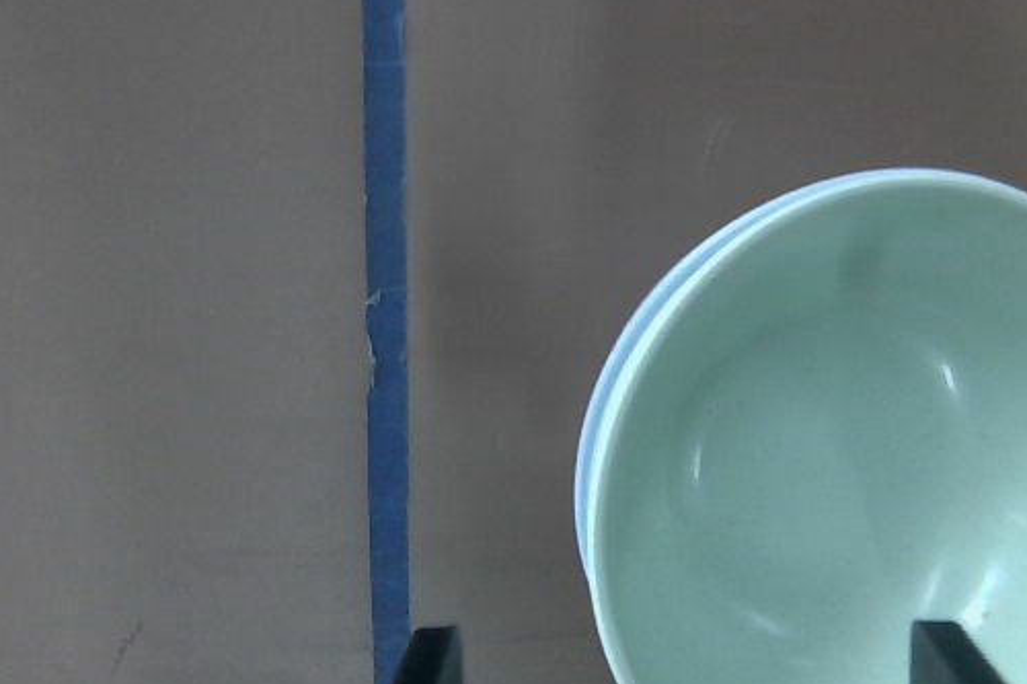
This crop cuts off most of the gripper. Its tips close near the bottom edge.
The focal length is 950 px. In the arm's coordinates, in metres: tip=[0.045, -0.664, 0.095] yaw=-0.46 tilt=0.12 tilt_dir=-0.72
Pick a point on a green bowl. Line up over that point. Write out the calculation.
Green bowl: at (902, 405)
Where the gripper would land: (628, 520)
Gap right in the image ~ 0.074 m
Gap up in the image ~ 0.022 m
Image right, in the arm's axes = (cos(yaw), sin(yaw)) = (cos(-0.46), sin(-0.46)) = (0.896, -0.444)
Image up, in the arm's axes = (-sin(yaw), cos(yaw)) = (0.444, 0.896)
Move = gap right * image right + gap up * image up = 0.074 * (0.896, -0.444) + 0.022 * (0.444, 0.896) = (0.076, -0.013) m
Goal = tip + move = (0.045, -0.664) + (0.076, -0.013) = (0.121, -0.677) m
Distance to move = sqrt(0.076**2 + (-0.013)**2) = 0.077 m
Already lined up (within 0.02 m)? 0.077 >= 0.02, so no
